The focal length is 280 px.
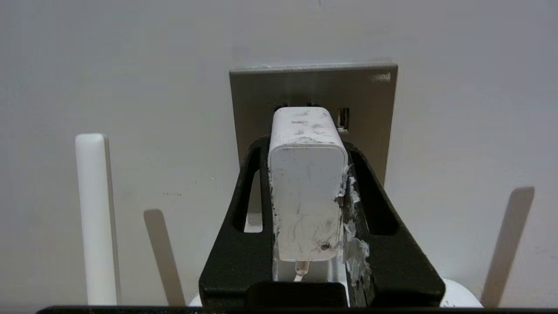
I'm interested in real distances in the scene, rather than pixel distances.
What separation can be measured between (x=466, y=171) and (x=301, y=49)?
0.131 metres

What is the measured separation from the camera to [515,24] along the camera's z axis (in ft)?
0.505

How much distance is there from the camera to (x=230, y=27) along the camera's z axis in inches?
6.51

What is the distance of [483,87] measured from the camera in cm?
16.7

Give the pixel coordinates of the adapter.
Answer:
(305, 192)

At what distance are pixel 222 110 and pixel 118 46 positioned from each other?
0.072 m

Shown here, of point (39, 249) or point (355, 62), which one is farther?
point (39, 249)

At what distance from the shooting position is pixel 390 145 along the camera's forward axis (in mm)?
182

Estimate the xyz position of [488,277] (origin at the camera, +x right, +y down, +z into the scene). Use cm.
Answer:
(15.6, 8.6, 21.0)

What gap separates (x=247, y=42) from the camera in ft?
0.550

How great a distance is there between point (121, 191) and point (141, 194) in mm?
15

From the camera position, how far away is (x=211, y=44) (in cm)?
17.0

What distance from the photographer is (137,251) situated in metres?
0.227

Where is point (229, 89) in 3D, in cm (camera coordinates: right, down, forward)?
(-3.0, -4.4, 17.8)

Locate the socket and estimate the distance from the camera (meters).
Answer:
(370, 109), 0.163 meters

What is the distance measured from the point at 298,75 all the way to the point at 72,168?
17.4cm

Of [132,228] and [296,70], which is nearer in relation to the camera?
[296,70]

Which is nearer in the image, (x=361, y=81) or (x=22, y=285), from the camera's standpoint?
(x=361, y=81)

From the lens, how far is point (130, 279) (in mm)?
236
